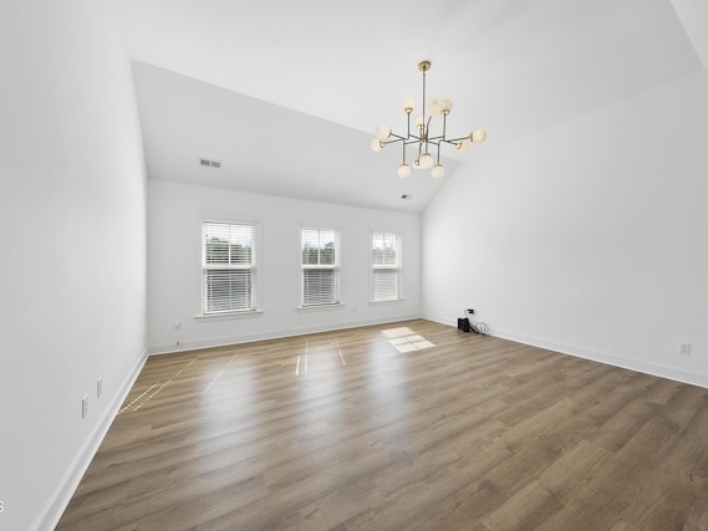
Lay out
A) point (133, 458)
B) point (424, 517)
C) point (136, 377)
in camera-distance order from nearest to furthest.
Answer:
point (424, 517) → point (133, 458) → point (136, 377)

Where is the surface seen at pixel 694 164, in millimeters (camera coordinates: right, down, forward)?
(3635, -1073, 2776)

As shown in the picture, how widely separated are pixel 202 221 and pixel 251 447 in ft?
11.1

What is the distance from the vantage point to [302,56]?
99.4 inches

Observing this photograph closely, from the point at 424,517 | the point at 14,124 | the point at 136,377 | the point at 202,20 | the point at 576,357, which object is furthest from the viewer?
the point at 576,357

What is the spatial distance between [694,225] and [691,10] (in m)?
2.02

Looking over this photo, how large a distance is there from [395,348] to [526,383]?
1745 mm

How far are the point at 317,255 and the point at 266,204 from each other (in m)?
1.28

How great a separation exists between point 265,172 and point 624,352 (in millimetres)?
5399

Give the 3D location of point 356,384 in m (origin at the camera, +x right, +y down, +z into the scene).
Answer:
(0.04, 1.27, 2.88)

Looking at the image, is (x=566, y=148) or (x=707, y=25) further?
(x=566, y=148)

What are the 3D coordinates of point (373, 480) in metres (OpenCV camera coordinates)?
(0.12, 1.28, 1.60)

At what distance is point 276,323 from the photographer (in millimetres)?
4731

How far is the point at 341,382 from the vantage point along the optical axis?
2.95 m

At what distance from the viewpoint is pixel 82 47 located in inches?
67.1

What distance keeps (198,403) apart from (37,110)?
2359mm

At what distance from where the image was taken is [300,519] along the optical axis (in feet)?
4.49

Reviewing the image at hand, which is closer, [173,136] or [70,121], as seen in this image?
[70,121]

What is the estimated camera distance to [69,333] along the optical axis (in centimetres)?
156

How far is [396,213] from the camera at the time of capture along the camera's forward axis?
6.01 metres

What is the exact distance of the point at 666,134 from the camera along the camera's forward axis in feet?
9.67

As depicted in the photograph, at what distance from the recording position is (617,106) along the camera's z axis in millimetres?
3245

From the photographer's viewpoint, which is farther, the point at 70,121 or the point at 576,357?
the point at 576,357
